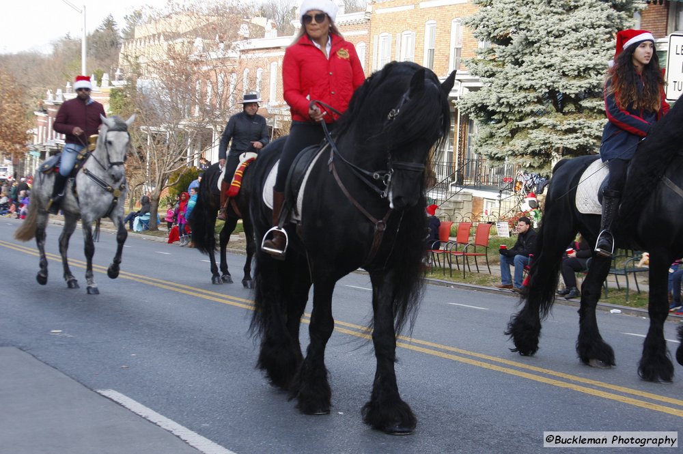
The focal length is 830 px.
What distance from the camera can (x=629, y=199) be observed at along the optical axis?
7707mm

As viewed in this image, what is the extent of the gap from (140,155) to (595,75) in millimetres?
27505

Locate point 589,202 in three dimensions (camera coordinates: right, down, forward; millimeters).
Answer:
(2535, -252, 8547)

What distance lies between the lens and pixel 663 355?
7.31m

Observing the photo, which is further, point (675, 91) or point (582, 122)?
point (582, 122)

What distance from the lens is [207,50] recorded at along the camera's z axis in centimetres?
3519

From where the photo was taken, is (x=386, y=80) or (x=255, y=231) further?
(x=255, y=231)

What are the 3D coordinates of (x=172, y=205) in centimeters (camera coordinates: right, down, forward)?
(-728, -91, 3594)

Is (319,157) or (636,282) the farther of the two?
(636,282)

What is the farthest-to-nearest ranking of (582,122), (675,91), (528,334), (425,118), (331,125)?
1. (582,122)
2. (675,91)
3. (528,334)
4. (331,125)
5. (425,118)

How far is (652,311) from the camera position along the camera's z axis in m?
7.54

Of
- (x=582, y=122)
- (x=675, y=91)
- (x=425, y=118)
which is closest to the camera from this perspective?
(x=425, y=118)

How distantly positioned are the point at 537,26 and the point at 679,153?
60.6 ft

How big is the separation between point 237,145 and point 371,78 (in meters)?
8.33

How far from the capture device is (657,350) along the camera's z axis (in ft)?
24.0

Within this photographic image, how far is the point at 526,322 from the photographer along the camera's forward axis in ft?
28.2

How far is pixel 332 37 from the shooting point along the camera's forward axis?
675cm

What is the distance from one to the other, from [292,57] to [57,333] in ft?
14.1

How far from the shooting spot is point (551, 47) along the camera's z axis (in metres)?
24.8

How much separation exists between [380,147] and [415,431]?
195cm

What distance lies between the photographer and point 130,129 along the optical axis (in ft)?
129

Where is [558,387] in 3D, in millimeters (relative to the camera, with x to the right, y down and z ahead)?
(1836, 1359, 7066)

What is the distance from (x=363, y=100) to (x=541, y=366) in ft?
11.5
